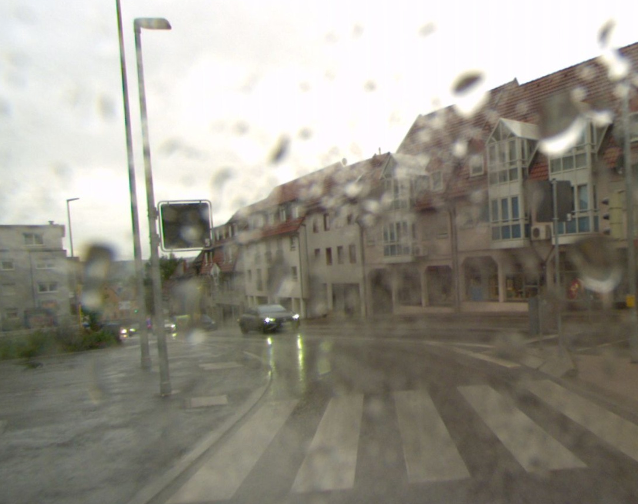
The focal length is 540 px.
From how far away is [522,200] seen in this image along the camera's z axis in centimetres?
2511

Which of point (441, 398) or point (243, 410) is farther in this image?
point (243, 410)

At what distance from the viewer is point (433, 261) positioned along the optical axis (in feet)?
107

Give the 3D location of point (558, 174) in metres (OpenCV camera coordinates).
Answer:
(11.06, -3.68, 23.07)

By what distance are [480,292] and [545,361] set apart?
2349cm

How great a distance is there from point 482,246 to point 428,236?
5.03 metres

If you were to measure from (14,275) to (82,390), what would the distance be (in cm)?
6334

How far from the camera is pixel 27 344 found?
25.7m

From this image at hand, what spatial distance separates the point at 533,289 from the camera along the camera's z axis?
31.5m

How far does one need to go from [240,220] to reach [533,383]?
196ft

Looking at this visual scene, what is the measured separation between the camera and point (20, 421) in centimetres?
897

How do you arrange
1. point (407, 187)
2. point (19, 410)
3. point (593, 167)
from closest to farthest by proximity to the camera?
point (19, 410), point (593, 167), point (407, 187)

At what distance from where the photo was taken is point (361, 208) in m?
39.9

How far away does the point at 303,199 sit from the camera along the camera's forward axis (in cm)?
5026

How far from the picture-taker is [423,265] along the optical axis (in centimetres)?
3353

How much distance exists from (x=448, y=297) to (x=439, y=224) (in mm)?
6028

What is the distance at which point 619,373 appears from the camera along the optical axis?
8064 millimetres

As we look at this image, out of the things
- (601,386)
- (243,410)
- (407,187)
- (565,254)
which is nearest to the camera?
(601,386)

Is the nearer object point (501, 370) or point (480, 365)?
point (501, 370)

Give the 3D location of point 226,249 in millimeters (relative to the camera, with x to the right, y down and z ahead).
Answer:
(-9882, -118, 68854)

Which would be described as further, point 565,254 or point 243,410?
point 565,254

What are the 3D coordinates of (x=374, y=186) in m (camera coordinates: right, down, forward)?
(4.30, -4.63, 38.54)

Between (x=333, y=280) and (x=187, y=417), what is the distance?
3582cm
